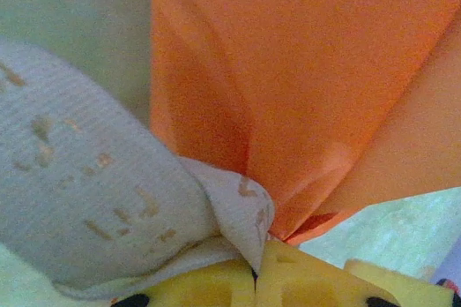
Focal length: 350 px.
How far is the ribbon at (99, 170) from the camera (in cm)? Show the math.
True size ≈ 2.7 cm
Opposite edges: (37, 269), (133, 116)
Size in pixels = √((133 − 37)² + (269 − 116)²) = 181 px
Depth = focal length × true size ÷ size in pixels = 350 × 2.7 ÷ 181 = 5.2 cm
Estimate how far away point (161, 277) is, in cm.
6.5
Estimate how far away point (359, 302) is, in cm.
6.2
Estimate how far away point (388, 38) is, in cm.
6.7
